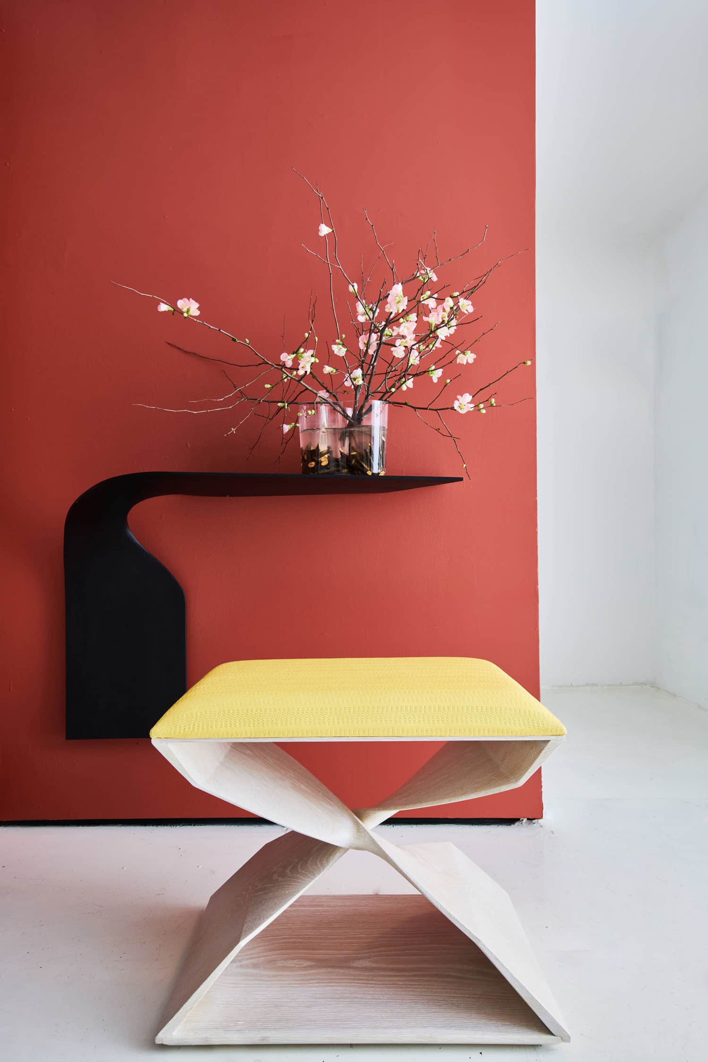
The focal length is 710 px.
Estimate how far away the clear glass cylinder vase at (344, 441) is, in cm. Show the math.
Endpoints: (299, 437), (386, 437)
Real size ≈ 23.1 cm
Size in the image = 386 - 299 = 87 px
Distance = focal length * real size / size in the image = 710 * 23.1 / 87 = 188.5 cm
